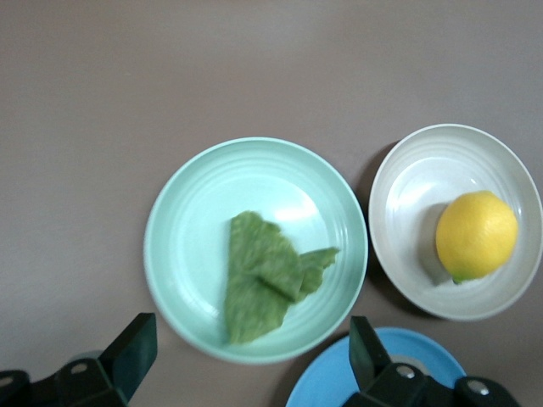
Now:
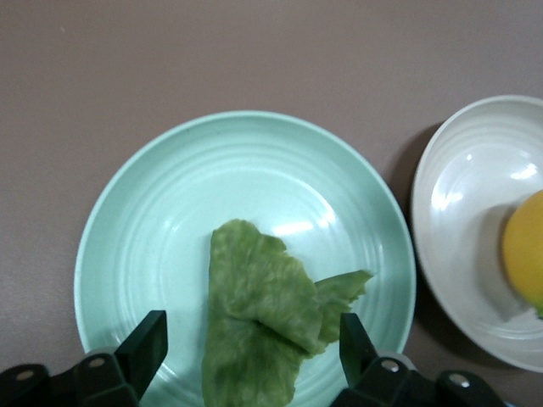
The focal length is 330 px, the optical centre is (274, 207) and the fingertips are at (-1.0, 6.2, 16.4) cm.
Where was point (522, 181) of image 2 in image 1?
[456, 185]
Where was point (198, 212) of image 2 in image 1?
[222, 205]
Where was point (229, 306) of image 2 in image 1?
[242, 267]
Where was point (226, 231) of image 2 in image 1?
[241, 218]
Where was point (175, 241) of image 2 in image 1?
[207, 224]
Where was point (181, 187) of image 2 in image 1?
[210, 187]
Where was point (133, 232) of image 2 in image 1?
[178, 218]
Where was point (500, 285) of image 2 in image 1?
[434, 260]
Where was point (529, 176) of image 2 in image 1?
[462, 182]
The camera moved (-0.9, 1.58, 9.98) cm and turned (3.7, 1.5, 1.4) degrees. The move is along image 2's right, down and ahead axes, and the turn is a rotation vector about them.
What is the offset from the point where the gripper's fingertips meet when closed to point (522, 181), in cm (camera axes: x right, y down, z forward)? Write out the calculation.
In image 1: (456, 185)
Lens distortion: small
Without the rotation = (456, 185) rotated by (-3.7, -1.5, -1.4) degrees = (444, 202)
Shift in x = 444 - 522 = -78 px
Pixels from centre = 444 - 274 = 170 px
Depth = (focal length * move right - pixels from centre * move ahead) / shift = (330 * (-0.9) - 170 * 9.98) / (-78) = (-297 - 1696.6) / (-78) = -1993.6 / (-78) = 25.6 cm
Right of the camera ≈ 19.5 cm
Down from the camera ≈ -2.1 cm
Offset = (right, down, depth) - fingertips = (19.5, -2.1, 25.6) - (-1.0, 6.2, 16.4) = (20.5, -8.3, 9.2) cm
Between the fingers? no
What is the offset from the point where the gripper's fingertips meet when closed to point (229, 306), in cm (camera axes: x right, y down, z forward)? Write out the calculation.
In image 1: (242, 267)
Lens distortion: small
Without the rotation = (242, 267) rotated by (-3.7, -1.5, -1.4) degrees = (235, 290)
Shift in y = 290 - 306 = -16 px
Pixels from centre = 290 - 207 = 83 px
Depth = (focal length * move down - pixels from centre * move ahead) / shift = (330 * 1.58 - 83 * 9.98) / (-16) = (521.4 - 828.34) / (-16) = -306.94 / (-16) = 19.2 cm
Right of the camera = (x - centre x) * depth / focal length = (229 - 274) * 19.2 / 330 = -2.6 cm
Down from the camera = (y - centre y) * depth / focal length = (306 - 207) * 19.2 / 330 = 5.8 cm
Offset = (right, down, depth) - fingertips = (-2.6, 5.8, 19.2) - (-1.0, 6.2, 16.4) = (-1.6, -0.4, 2.8) cm
Between the fingers? no
